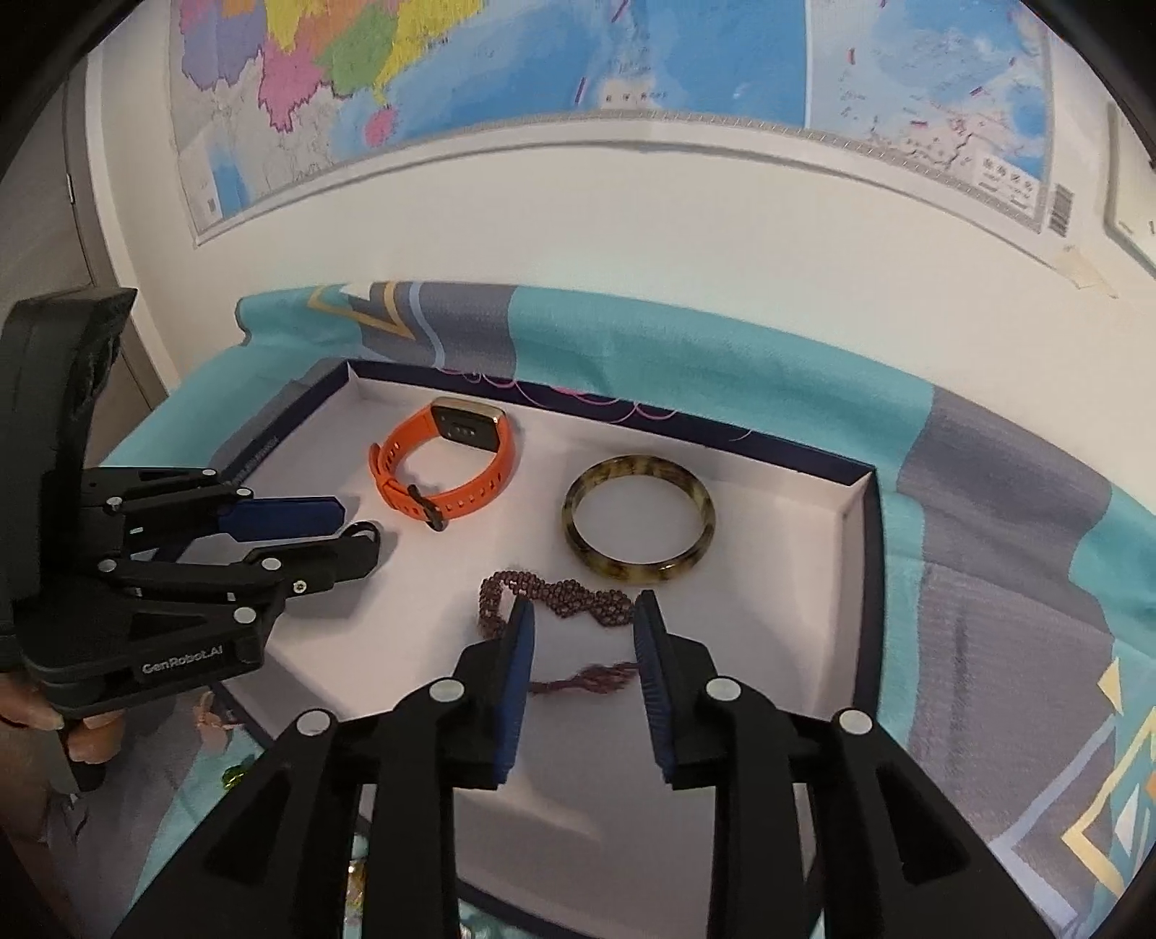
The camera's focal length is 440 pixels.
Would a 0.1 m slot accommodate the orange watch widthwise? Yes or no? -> Yes
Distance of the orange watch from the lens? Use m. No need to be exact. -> 0.20 m
